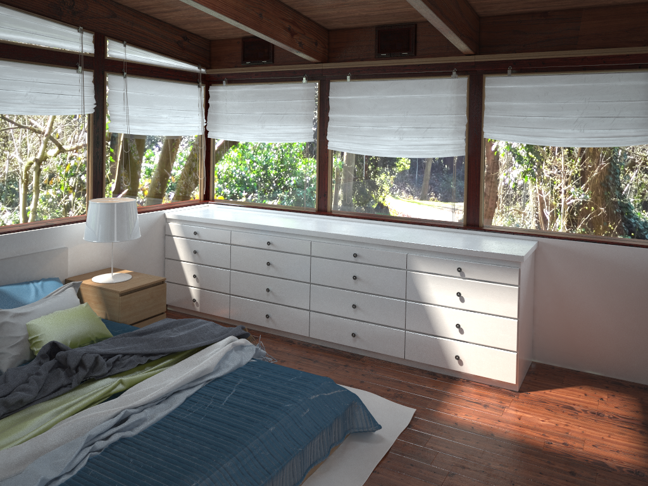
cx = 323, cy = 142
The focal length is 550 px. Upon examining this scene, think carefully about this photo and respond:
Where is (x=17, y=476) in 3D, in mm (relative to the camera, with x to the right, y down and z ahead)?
(-1081, 1175, 1947)

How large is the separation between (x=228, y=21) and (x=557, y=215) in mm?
2761

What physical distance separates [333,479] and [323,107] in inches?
121

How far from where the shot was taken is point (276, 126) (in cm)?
515

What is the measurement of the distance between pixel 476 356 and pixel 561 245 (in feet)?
3.29

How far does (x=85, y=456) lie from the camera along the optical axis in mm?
2195

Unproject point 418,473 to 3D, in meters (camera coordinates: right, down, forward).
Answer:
(0.45, 1.59, 2.66)

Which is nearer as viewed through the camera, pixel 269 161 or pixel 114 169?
pixel 114 169

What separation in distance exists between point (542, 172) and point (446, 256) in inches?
40.3

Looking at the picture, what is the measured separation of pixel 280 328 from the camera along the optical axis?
14.4ft

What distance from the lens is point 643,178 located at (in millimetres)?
3773

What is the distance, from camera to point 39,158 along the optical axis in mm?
4079

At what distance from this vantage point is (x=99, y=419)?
2373 millimetres

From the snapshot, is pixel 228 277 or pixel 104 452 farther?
pixel 228 277

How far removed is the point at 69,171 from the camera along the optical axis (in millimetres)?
4294

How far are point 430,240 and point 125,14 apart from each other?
317cm

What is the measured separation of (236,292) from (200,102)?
6.48ft

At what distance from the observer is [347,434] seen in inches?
113

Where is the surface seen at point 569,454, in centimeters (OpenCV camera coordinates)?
(126, 160, 284)

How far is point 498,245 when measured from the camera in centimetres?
378

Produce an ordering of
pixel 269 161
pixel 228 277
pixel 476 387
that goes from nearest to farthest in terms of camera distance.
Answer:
1. pixel 476 387
2. pixel 228 277
3. pixel 269 161

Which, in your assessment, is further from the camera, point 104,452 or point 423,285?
point 423,285

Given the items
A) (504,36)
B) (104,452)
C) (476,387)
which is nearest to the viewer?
(104,452)
